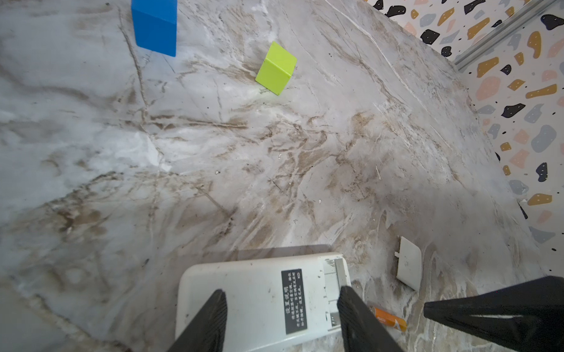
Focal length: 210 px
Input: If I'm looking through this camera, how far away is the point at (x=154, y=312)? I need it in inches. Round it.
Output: 5 in
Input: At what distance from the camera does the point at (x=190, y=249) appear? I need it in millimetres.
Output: 143 mm
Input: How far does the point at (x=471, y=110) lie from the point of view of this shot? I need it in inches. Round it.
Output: 22 in
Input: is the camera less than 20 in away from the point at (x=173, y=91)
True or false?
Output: True
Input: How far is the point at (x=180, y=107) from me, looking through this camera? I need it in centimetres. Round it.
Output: 18 cm
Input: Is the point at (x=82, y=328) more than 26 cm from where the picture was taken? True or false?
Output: False
